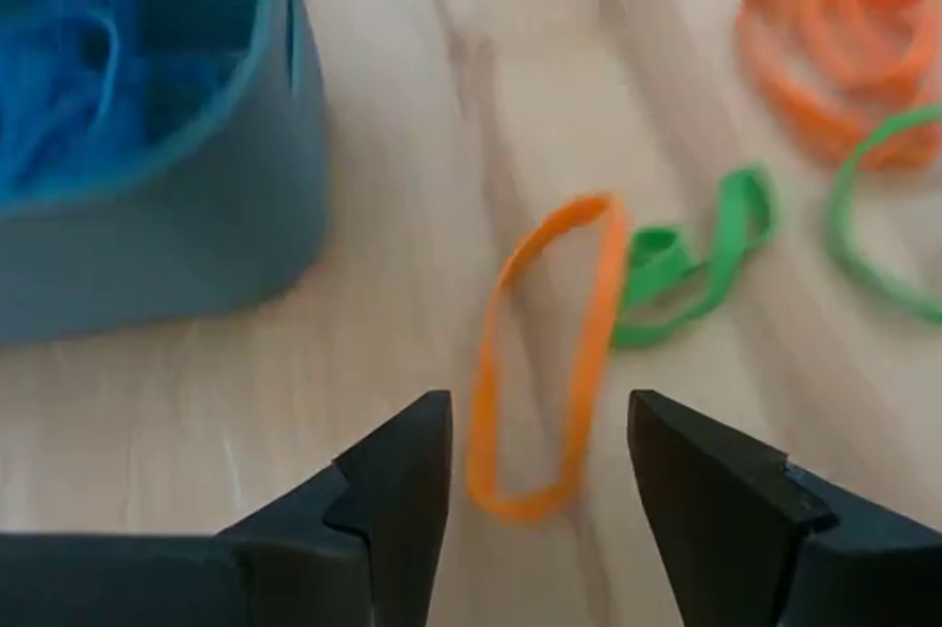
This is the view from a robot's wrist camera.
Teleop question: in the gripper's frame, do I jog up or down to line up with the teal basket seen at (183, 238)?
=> Shift up.
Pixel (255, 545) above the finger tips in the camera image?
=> No.
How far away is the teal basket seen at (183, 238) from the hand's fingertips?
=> Looks like 7.4 centimetres.
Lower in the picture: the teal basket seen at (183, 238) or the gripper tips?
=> In the picture, the gripper tips appear lower than the teal basket seen at (183, 238).
